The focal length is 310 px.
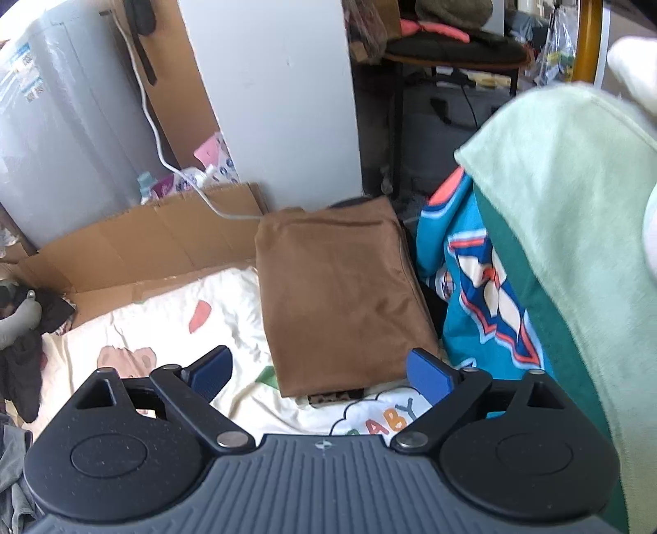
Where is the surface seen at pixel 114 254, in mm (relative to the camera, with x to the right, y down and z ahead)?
(-558, -68, 663)

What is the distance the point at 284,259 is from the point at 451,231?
0.921 ft

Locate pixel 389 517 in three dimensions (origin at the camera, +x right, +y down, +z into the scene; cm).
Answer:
(1.0, 3.8, 3.7)

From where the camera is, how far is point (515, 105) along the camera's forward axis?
0.212 m

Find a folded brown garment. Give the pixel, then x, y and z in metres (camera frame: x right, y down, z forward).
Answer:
[340, 296], at (0.022, 0.026, 0.491)

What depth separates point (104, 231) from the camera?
60.5cm

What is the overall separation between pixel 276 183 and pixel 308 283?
8.26 inches

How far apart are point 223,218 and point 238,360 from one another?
0.287m

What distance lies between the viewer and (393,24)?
434 mm

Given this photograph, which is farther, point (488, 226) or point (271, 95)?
point (271, 95)

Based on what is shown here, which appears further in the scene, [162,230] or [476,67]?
[162,230]

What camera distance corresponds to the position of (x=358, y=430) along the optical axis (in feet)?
1.479

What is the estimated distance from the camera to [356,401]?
47.7 centimetres

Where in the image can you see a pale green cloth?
[575,205]

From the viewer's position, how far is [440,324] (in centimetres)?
49.4

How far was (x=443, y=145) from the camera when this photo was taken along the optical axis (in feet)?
2.168

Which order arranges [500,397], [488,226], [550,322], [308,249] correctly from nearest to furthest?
[500,397], [550,322], [488,226], [308,249]

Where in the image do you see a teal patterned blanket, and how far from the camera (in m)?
[472,296], 0.346 m

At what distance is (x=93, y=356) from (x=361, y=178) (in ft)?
2.555

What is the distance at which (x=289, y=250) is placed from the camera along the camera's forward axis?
529 millimetres

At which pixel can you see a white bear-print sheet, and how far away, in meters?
(164,328), 0.623 meters
